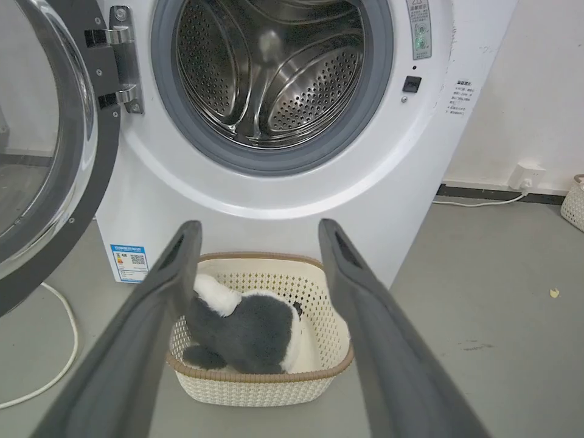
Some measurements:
distance camera point 384,17
Report lengths in mm.
approx. 395 millimetres

distance camera the door at 2,151
Report lengths in mm.
approx. 288 millimetres

distance camera point 222,396
Report lengths in mm.
approx. 434 millimetres

distance camera point 160,157
Report lengths in mm.
approx. 478 millimetres

distance camera point 255,404
Report lengths in mm.
approx. 468 millimetres

distance camera point 291,306
Report lengths in mm.
approx. 529 millimetres

Quick check: how far is the door at 2,151 from point 384,17? Report lengths in mm.
approx. 482 millimetres

Checking: how far is point 449,249 from my camera right now? Report lengths in mm.
approx. 924 millimetres

